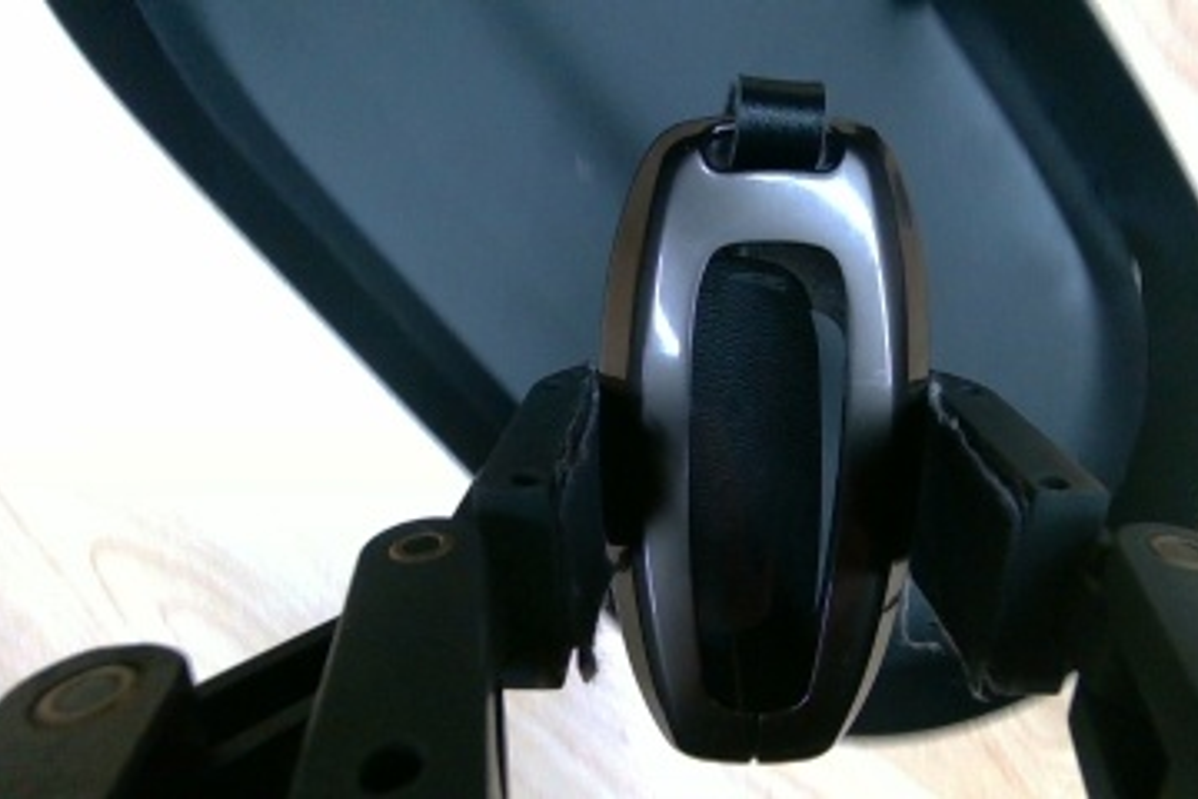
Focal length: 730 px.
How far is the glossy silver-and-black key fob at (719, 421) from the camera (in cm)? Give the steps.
Actual size ≈ 3.8 cm
Endpoints: (600, 421), (920, 421)
Size in pixels = 920 - 600 = 320 px
Depth = focal length · actual size / size in pixels = 730 · 3.8 / 320 = 8.7 cm
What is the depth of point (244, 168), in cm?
16.2
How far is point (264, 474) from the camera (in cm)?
17.7
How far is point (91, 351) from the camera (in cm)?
16.8
